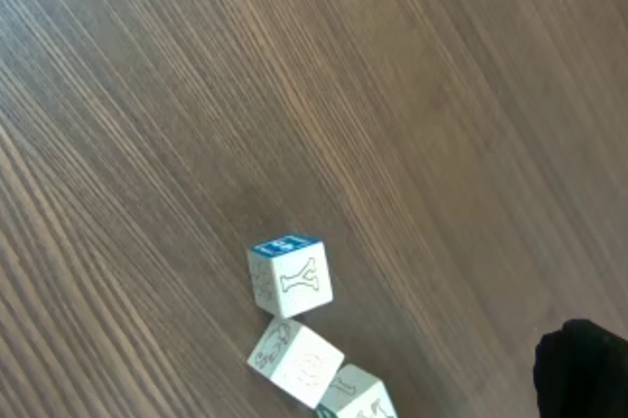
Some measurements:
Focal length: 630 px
Query: For the animal-marked cube located at column 292, row 287, what's the left/right correction for the gripper (centimeters)? Use a full sentence.
Result: Compared with the fingertips, the animal-marked cube located at column 292, row 287 sits off to the side by 2.0 cm to the right.
Query: Question for the scene: gripper goes 7.8 cm ahead in its facing direction — is the animal-marked cube located at column 292, row 287 still beyond it? True or false?
Result: true
